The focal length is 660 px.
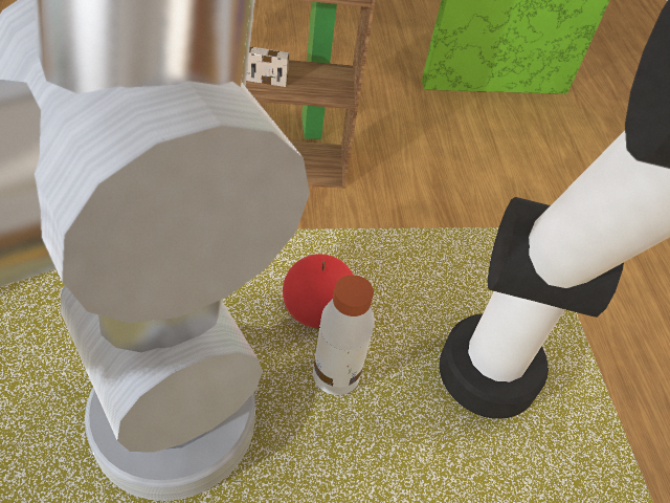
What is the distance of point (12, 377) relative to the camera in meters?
0.564

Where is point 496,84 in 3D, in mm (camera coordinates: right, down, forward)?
(478, -493, 1933)

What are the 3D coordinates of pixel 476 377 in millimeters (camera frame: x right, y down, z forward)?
(123, 110, 569)

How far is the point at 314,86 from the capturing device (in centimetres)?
147.0

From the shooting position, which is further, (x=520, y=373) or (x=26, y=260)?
(x=520, y=373)

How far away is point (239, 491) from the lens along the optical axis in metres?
0.521

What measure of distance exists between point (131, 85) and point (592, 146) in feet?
5.960

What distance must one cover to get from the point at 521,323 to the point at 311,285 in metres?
0.184

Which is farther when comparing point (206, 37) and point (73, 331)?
point (73, 331)

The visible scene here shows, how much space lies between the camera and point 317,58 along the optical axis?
1540 mm

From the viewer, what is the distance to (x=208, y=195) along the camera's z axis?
0.242 meters

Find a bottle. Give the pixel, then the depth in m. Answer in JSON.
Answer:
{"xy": [344, 335], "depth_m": 0.514}

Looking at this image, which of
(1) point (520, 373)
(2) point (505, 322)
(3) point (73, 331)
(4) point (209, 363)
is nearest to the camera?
(4) point (209, 363)

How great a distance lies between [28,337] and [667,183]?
52.8 cm

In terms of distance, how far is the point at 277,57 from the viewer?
1.404m

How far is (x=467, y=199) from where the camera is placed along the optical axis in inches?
64.90

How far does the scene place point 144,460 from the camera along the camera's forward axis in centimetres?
49.4

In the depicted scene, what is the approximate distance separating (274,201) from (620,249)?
0.198 m
